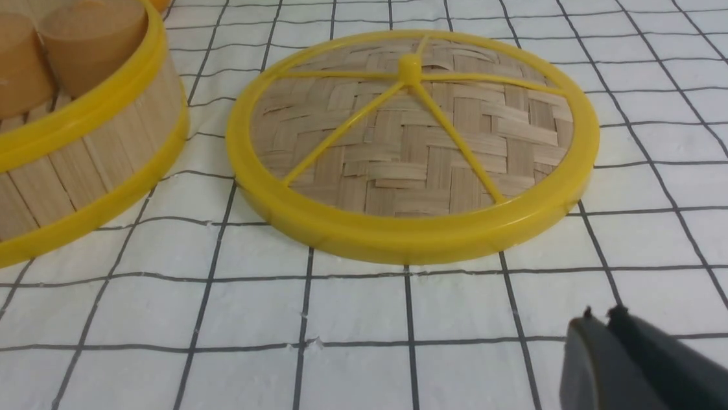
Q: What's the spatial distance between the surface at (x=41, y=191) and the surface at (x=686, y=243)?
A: ~31.9 cm
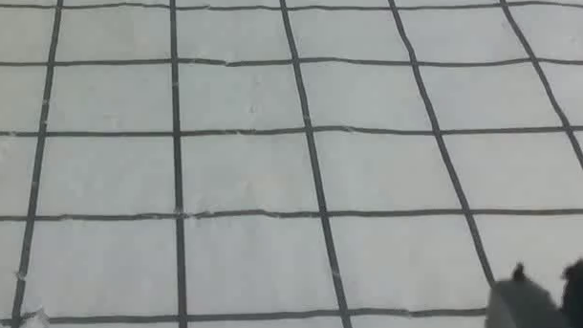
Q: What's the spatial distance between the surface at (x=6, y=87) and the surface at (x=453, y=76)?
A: ~17.3 cm
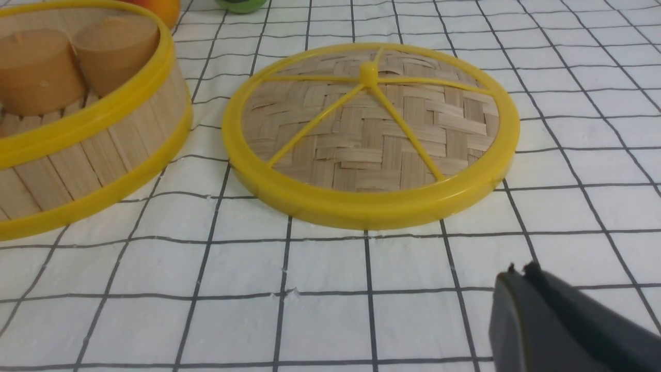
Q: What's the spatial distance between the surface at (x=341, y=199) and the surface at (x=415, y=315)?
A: ~8.1 cm
